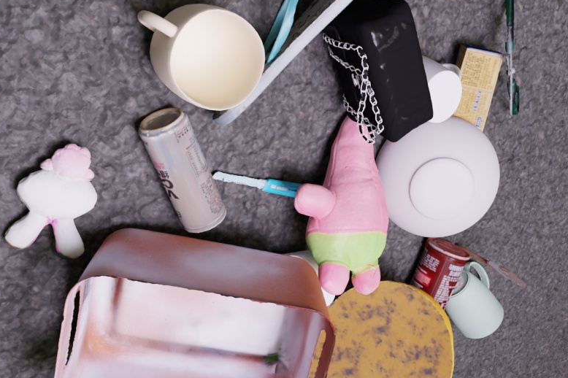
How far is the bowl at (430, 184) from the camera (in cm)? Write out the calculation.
Edges: (377, 167), (500, 167)
True size ≈ 16.7 cm
Size in pixels = 500 − 377 = 123 px
Focal length ≈ 670 px
Depth = focal length × true size / size in pixels = 670 × 16.7 / 123 = 91.0 cm
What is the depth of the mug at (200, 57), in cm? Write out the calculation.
Edges: (149, 55), (264, 55)
True size ≈ 11.4 cm
Size in pixels = 264 − 149 = 115 px
Depth = focal length × true size / size in pixels = 670 × 11.4 / 115 = 66.4 cm
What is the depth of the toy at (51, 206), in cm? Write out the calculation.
Edges: (84, 147), (58, 253)
True size ≈ 11.0 cm
Size in pixels = √((84 − 58)² + (253 − 147)²) = 109 px
Depth = focal length × true size / size in pixels = 670 × 11.0 / 109 = 67.6 cm
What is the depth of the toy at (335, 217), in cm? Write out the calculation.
Edges: (337, 131), (372, 292)
True size ≈ 21.0 cm
Size in pixels = √((372 − 337)² + (292 − 131)²) = 165 px
Depth = focal length × true size / size in pixels = 670 × 21.0 / 165 = 85.3 cm
